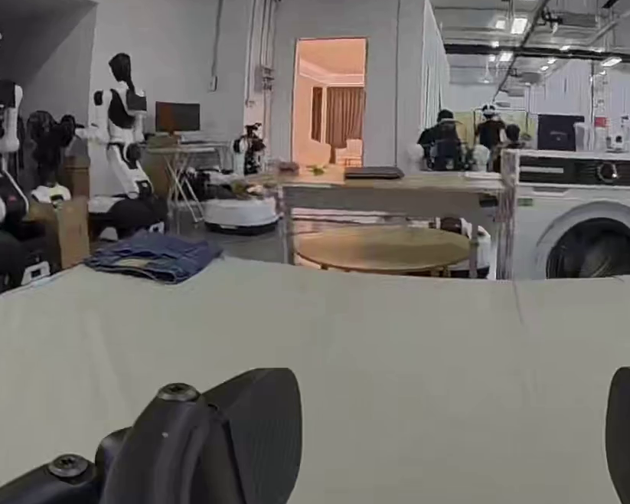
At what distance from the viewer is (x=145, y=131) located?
5.215 metres

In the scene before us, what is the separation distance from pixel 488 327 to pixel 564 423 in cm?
28.5

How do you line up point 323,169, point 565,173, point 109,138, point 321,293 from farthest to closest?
point 109,138
point 323,169
point 565,173
point 321,293

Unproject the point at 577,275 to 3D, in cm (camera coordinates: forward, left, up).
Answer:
(126.1, -85.2, -10.4)

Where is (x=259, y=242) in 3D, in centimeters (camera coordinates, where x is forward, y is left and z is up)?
(374.2, 47.0, 7.3)

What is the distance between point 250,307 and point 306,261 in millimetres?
959

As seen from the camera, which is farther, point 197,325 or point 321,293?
point 321,293

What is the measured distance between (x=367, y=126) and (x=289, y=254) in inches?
185.97

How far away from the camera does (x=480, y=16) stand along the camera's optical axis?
7179 millimetres

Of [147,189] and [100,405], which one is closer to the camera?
[100,405]

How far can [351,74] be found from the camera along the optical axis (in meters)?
6.548

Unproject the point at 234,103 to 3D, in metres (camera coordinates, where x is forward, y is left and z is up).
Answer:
(5.938, 1.205, 2.013)

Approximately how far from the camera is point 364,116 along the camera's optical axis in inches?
241.20

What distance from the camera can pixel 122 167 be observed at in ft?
11.557

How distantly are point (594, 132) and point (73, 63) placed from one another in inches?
202.94

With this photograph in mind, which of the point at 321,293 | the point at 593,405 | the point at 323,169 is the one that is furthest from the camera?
the point at 323,169

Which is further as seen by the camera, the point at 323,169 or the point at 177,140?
the point at 177,140

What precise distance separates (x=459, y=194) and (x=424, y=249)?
0.398 meters

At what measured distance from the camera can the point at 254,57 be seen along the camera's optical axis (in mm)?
5930

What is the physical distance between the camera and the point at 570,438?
0.380 meters

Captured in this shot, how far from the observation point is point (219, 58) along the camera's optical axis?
5872 millimetres

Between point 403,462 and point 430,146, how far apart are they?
2.545 metres

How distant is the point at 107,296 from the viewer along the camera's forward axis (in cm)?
82.2
